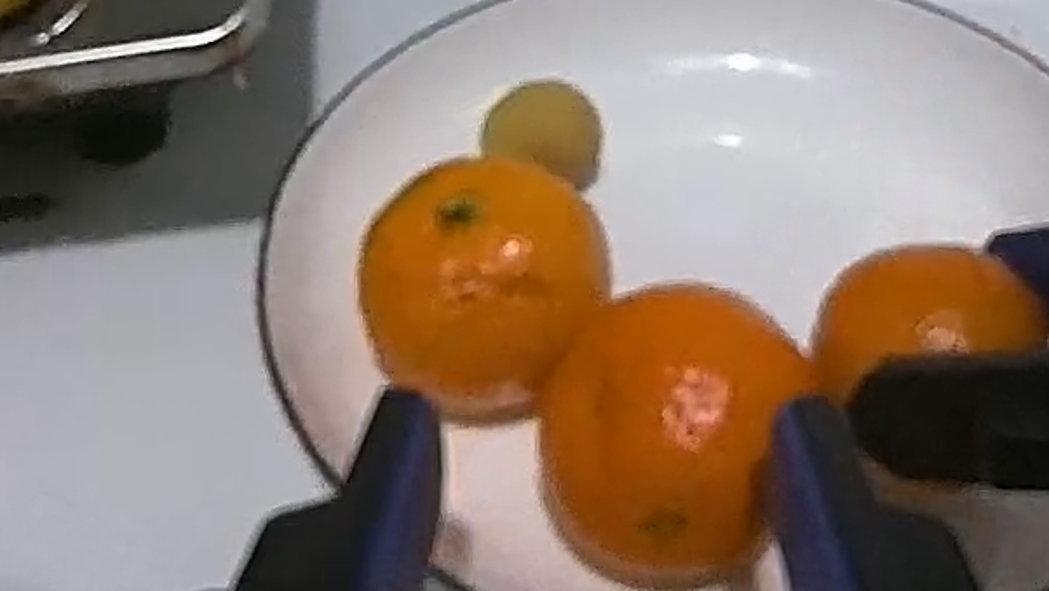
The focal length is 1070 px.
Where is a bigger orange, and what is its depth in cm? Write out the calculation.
Pixel: (666, 398)
Opposite edges: (613, 573), (714, 287)
Size in the image = √((714 - 613)² + (573 - 287)²) = 303 px
Physical size ≈ 4.4 cm
Distance from the camera = focal length × physical size / size in the image = 1070 × 4.4 / 303 = 15.5 cm
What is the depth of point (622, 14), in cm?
25.3
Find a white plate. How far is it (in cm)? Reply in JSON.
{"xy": [791, 122], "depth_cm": 24.8}
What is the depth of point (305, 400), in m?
0.161
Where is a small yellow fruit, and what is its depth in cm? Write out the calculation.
Pixel: (549, 122)
Opposite edges: (494, 107), (600, 147)
Size in the image = √((600 - 494)² + (147 - 107)²) = 113 px
Physical size ≈ 2.4 cm
Distance from the camera = focal length × physical size / size in the image = 1070 × 2.4 / 113 = 22.7 cm
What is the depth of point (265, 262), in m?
0.181
